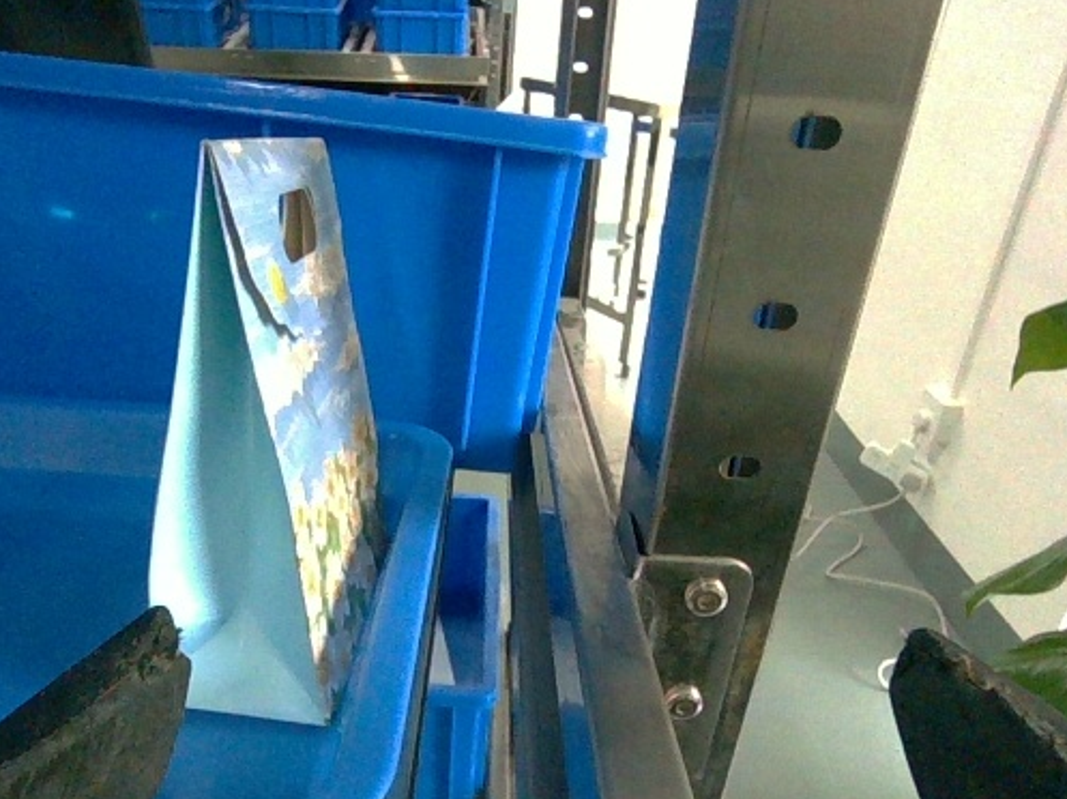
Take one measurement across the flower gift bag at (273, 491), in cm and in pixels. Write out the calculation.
Physical size ≈ 17.7 cm
Edge pixels: (249, 714), (313, 140)
Apparent size = √((313 − 249)² + (714 − 140)²) = 578 px
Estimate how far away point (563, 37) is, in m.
0.817
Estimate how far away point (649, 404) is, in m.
0.288
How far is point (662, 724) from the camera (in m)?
0.235
